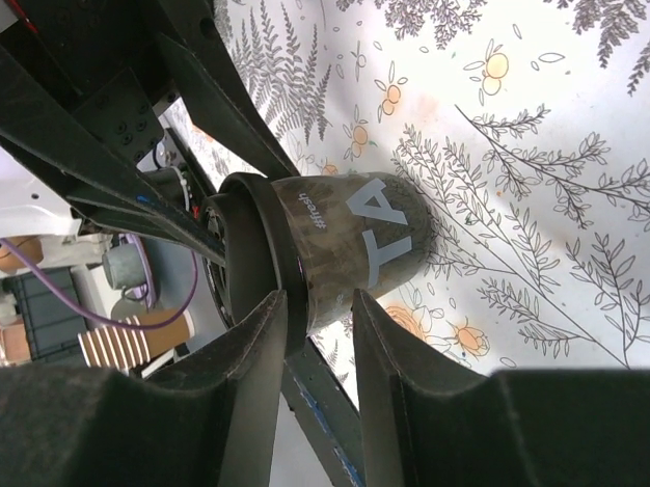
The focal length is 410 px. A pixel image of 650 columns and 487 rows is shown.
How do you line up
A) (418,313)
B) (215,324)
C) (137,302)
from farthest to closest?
(137,302) → (215,324) → (418,313)

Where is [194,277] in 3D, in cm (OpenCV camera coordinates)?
(-19.6, 5.2, 61.1)

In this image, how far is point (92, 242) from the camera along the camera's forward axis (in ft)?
4.708

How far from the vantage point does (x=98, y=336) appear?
2.265 feet

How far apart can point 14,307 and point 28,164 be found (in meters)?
3.045

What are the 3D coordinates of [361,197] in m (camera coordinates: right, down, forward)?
(0.017, -0.021, 0.190)

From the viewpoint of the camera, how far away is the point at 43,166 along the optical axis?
164 mm

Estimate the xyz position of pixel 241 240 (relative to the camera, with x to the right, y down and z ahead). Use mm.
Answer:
(-32, -1, 158)

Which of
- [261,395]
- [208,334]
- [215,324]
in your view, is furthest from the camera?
[208,334]

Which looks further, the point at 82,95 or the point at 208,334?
the point at 208,334

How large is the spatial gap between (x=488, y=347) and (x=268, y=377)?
0.150 meters

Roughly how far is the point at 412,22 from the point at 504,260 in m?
0.122

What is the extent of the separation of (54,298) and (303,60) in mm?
2786

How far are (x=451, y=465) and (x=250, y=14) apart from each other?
348mm

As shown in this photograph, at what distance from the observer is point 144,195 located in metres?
0.163

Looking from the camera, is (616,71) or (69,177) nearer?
(616,71)

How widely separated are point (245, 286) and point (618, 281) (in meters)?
0.140

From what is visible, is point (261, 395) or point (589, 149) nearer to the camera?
point (261, 395)

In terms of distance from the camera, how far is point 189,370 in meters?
0.075

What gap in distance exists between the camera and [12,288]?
8.421 ft

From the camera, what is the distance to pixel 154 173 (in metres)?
0.514

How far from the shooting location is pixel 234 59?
361mm

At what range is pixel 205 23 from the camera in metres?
0.169
